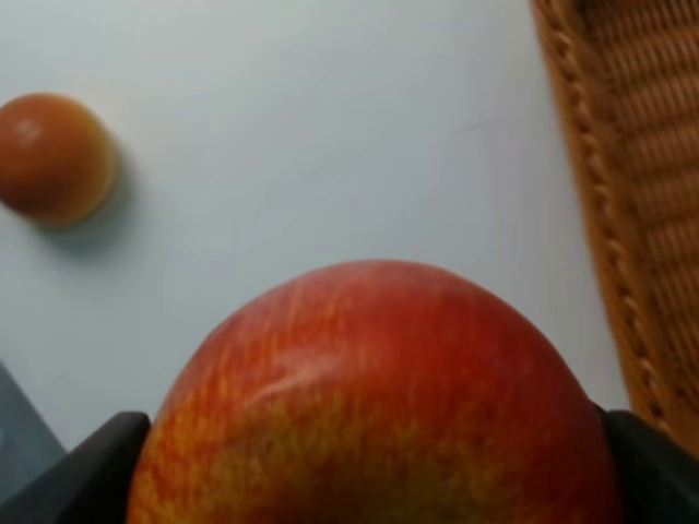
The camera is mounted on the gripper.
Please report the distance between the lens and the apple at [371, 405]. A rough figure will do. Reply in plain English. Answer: It's about 88 mm away.
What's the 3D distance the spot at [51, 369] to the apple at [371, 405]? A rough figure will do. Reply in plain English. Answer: Somewhere around 331 mm.
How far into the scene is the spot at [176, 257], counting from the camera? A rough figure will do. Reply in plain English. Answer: 366 mm from the camera.
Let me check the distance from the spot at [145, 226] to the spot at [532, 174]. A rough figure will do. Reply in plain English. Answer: Looks like 210 mm.
